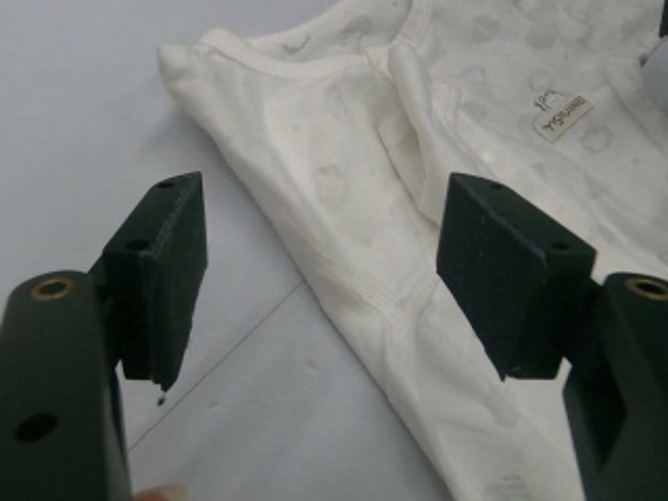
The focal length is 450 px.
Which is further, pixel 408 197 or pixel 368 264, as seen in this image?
pixel 408 197

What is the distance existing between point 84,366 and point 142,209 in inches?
1.56

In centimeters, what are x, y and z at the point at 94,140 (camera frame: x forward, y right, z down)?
(17.1, -9.5, -4.4)

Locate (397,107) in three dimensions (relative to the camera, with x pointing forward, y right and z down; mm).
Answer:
(193, 26, -60)

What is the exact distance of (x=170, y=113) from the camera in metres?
0.185

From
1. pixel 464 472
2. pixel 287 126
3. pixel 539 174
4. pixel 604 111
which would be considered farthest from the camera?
pixel 604 111

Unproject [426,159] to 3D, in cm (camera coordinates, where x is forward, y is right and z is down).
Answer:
(17.9, 3.5, -3.5)

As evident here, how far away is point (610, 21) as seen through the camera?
28.6 centimetres

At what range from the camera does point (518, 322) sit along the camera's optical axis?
86 mm

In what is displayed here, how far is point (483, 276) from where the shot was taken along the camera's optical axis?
0.319ft

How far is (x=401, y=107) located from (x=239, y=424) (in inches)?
5.46

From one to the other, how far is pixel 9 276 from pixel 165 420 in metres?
0.072

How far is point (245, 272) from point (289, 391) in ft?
0.146

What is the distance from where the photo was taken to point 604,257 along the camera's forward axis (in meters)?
0.195

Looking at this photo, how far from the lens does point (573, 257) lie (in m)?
0.079

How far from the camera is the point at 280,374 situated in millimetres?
149

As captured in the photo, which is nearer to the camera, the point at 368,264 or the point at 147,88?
the point at 368,264

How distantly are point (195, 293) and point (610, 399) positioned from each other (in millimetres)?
82

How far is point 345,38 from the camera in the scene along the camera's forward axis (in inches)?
8.50

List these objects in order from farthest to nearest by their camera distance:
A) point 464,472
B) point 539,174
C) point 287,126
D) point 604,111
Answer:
point 604,111
point 539,174
point 287,126
point 464,472

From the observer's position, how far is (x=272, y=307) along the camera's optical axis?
6.25 inches

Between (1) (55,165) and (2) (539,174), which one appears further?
(2) (539,174)

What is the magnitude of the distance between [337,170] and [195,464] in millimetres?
111
